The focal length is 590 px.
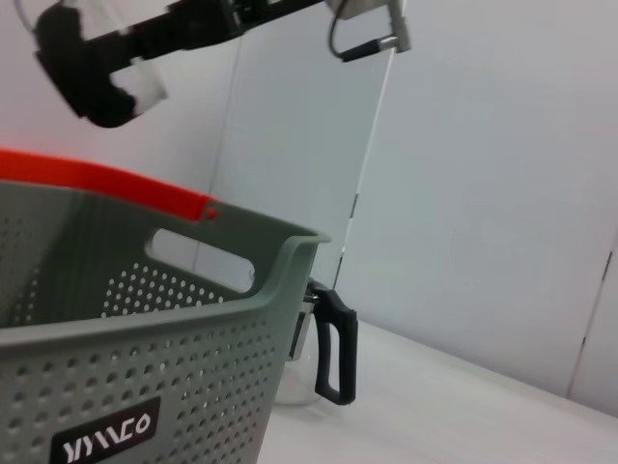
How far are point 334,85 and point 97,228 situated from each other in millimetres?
442

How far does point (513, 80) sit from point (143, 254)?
2.093 feet

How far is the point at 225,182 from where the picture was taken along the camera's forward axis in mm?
684

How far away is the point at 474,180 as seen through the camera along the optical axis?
91.2cm

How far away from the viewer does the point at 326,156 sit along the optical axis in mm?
871

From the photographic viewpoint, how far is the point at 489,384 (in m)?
0.818

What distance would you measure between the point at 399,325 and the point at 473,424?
0.327 meters

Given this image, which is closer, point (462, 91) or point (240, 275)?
point (240, 275)

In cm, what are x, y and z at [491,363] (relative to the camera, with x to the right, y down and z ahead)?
(29.1, 19.8, 91.6)

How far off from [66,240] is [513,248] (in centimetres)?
65.0

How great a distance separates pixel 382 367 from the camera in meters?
0.778

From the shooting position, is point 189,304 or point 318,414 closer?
point 189,304

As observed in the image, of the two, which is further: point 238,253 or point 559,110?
point 559,110

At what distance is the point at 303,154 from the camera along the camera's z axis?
2.670 feet

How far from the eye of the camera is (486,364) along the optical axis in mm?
920

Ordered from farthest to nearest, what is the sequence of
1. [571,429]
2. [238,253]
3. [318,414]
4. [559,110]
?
[559,110]
[571,429]
[318,414]
[238,253]

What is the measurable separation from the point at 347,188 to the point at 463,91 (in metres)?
0.233

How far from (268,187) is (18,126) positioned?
352mm

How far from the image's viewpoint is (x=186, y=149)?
61.5 centimetres

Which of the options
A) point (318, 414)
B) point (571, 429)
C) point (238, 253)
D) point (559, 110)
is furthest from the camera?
point (559, 110)

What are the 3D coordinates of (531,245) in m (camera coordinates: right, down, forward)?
(0.339, 0.013, 0.882)

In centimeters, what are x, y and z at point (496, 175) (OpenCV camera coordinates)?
(29.3, -9.2, 89.8)

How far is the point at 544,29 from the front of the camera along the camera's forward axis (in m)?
0.856
